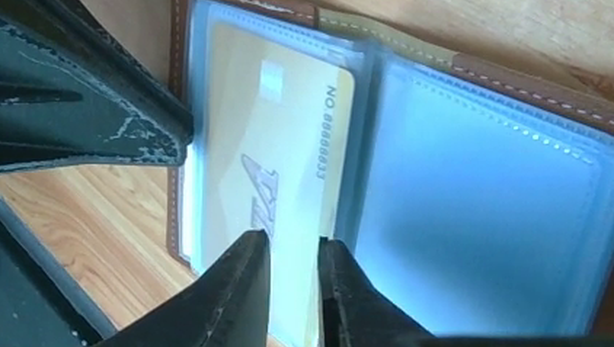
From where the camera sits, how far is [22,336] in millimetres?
365

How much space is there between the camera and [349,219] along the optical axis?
162mm

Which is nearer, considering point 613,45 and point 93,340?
point 613,45

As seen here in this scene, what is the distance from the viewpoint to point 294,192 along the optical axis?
16.9 centimetres

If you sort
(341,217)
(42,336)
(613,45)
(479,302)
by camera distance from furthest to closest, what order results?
(42,336) > (341,217) > (479,302) > (613,45)

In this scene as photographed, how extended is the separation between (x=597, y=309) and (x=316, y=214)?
0.072 metres

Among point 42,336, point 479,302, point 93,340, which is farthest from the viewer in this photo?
point 42,336

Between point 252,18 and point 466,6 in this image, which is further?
point 252,18

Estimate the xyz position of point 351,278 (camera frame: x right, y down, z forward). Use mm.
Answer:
(8, 19, 112)

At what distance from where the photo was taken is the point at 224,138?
0.605ft

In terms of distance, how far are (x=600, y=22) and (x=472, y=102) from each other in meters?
0.028

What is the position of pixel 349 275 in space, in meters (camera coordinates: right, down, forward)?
(0.008, 0.019, 0.115)

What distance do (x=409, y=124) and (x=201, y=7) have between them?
0.075 meters

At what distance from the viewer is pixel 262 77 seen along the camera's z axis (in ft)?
0.548

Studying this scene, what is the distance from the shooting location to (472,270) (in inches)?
5.42

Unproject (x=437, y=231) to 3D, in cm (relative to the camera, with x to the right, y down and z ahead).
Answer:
(3.0, 1.3, 14.3)

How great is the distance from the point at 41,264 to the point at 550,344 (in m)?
0.354

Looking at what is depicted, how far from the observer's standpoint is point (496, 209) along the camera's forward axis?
0.131 m

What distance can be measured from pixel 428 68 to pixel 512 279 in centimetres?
4.9

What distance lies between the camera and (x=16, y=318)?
36.5cm

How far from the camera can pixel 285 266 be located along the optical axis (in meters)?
0.179

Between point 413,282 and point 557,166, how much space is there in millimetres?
47
